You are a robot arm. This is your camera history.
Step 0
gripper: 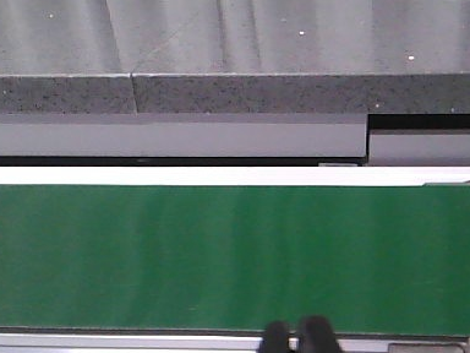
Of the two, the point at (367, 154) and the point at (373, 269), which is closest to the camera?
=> the point at (373, 269)
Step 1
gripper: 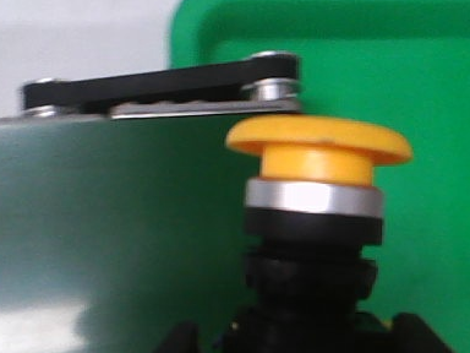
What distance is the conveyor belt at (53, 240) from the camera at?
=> 23.5 cm
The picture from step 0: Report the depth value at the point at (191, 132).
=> 60.6 cm
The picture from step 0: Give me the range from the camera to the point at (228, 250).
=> 34.4 cm
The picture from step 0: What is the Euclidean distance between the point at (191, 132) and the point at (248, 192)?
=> 21.4 cm
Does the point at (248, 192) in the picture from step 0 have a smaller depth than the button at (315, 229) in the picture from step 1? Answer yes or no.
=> no
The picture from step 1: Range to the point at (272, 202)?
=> 10.7 cm
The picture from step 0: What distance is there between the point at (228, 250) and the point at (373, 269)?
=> 8.3 cm
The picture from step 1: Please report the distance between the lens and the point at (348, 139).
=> 10.4 cm
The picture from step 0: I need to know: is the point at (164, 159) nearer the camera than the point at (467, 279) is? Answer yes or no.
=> no
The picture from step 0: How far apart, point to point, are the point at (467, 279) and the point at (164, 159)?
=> 38.1 cm
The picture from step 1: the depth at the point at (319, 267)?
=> 10.2 cm
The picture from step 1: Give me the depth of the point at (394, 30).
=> 34.9 cm
